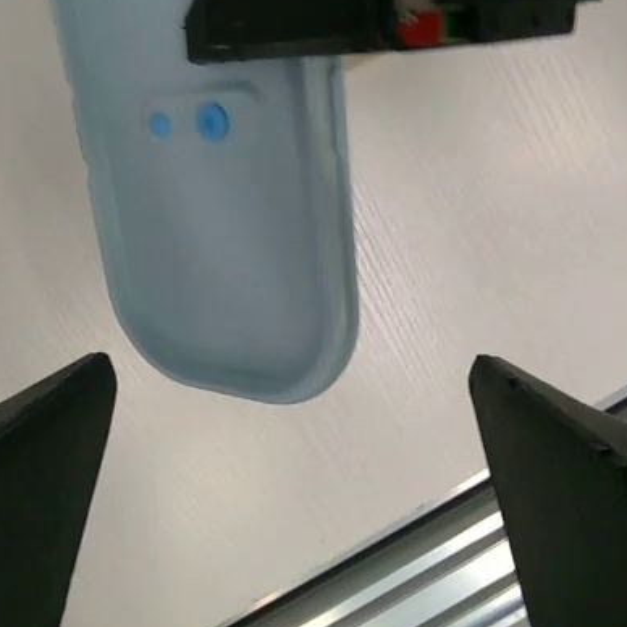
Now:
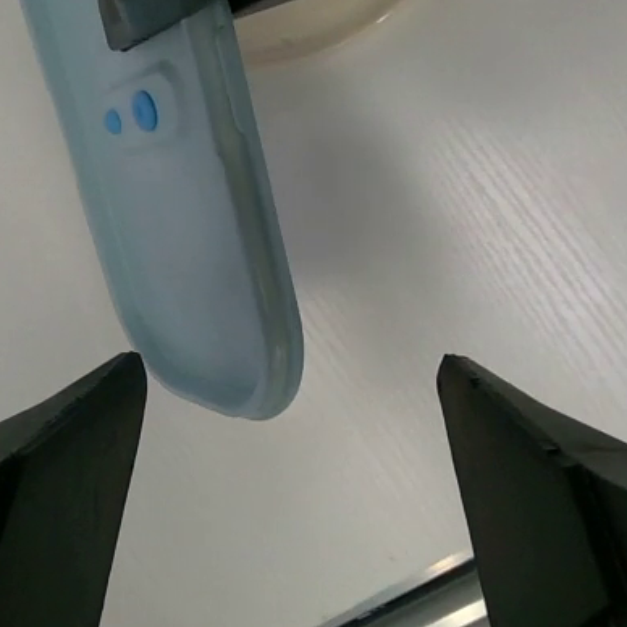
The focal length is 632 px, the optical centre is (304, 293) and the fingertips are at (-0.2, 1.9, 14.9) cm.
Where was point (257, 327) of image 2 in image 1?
[314, 323]
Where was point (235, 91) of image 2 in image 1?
[341, 123]
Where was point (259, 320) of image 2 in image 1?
[318, 317]
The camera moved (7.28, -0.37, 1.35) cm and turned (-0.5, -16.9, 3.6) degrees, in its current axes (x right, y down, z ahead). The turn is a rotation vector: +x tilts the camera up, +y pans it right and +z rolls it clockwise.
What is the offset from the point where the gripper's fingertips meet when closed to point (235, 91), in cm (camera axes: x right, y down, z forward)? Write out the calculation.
Same point in image 1: (341, 123)
Lens distortion: small
With the camera's turn undone = (341, 123) rotated by (0.5, 16.9, -3.6) degrees = (525, 98)
Parallax in x = 525 - 235 = 290 px
Pixels from centre = 525 - 304 = 221 px
Depth = (focal length * move right - pixels from centre * move ahead) / parallax = (632 * 7.28 - 221 * 1.35) / 290 = (4600.96 - 298.35) / 290 = 4302.61 / 290 = 14.8 cm
Right of the camera = (x - centre x) * depth / focal length = (235 - 304) * 14.8 / 632 = -1.6 cm
Down from the camera = (y - centre y) * depth / focal length = (91 - 293) * 14.8 / 632 = -4.7 cm
From the fingertips = (right, down, depth) - fingertips = (-1.6, -4.7, 14.8) - (-0.2, 1.9, 14.9) = (-1.4, -6.6, -0.1) cm
Between the fingers? no
